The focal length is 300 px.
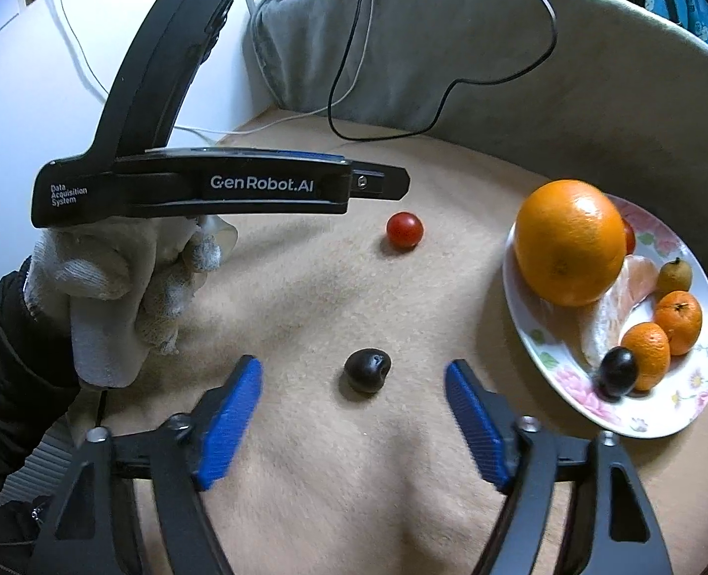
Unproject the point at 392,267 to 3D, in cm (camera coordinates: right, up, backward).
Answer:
(2.6, 1.4, -20.2)

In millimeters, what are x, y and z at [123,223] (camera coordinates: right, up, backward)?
(-81, 23, -83)

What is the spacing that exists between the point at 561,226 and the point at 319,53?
353 mm

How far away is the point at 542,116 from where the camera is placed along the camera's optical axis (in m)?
0.19

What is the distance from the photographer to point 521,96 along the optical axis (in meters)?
0.20

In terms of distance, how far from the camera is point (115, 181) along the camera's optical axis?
0.07 metres

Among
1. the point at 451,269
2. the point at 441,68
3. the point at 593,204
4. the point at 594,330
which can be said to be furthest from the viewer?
the point at 441,68

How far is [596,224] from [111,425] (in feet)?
1.04

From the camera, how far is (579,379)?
11.4 centimetres

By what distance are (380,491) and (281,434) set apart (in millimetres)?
60

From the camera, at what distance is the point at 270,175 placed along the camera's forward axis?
8.8cm

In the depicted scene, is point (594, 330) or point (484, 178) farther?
point (484, 178)

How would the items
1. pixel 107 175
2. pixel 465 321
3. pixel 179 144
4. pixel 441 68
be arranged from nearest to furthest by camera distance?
pixel 107 175 < pixel 465 321 < pixel 441 68 < pixel 179 144

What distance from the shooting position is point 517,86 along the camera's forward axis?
19.1cm

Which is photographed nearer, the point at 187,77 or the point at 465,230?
the point at 187,77

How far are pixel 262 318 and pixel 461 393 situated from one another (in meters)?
0.14

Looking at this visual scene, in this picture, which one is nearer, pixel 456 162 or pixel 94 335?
pixel 94 335

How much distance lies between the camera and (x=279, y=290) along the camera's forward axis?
8.14 inches

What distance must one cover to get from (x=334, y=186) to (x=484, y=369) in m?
0.12

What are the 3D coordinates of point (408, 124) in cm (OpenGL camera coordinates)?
(6.3, 18.6, -30.9)

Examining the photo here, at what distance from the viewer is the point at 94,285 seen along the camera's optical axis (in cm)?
8.2

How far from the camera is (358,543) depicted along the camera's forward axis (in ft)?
0.35

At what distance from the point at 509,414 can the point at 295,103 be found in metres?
0.48
